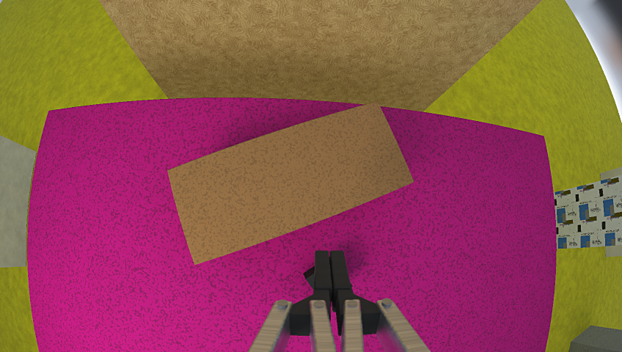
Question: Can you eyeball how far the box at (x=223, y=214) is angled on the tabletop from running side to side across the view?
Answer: Roughly 21°

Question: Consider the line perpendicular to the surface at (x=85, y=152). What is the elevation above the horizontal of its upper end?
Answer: Roughly 90°

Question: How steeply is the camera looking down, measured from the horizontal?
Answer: Roughly 76°

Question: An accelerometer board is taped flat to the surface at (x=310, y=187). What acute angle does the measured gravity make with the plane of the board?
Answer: Roughly 90°

